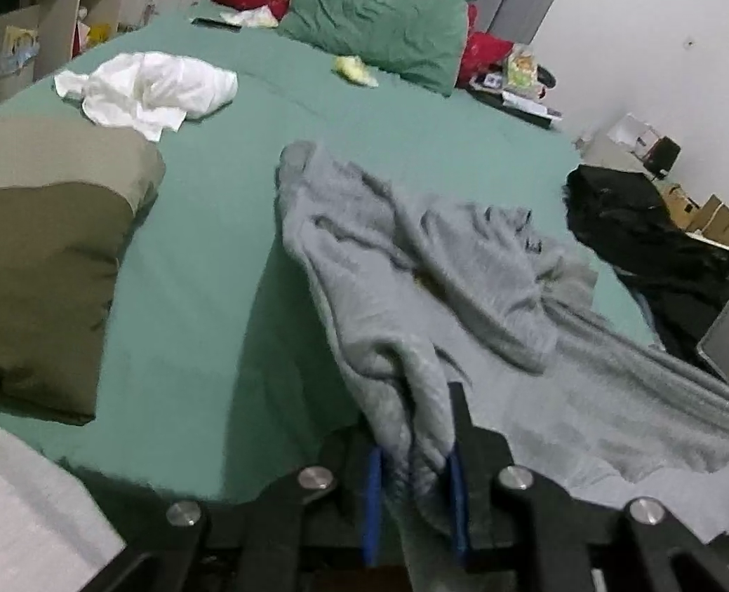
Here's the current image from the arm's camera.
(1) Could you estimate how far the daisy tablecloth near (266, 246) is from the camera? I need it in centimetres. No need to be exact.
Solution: No daisy tablecloth in view, so I can't say.
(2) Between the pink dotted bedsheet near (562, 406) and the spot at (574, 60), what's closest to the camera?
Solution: The camera can't see the pink dotted bedsheet from here.
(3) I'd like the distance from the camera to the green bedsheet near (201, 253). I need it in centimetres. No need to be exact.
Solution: 43 centimetres.
